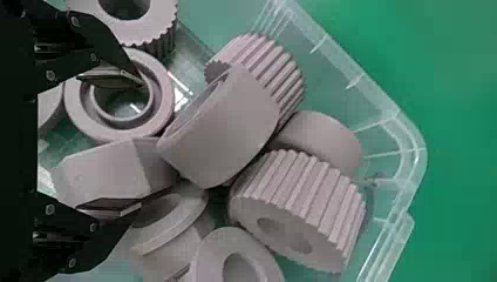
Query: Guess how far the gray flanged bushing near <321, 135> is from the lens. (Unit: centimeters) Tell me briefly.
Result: Somewhere near 25.0 centimeters.
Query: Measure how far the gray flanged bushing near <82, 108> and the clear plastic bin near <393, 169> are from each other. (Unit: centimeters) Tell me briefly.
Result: Around 29.9 centimeters.
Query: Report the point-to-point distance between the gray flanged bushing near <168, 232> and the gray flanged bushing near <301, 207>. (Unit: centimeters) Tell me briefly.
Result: About 10.5 centimeters, straight-line.
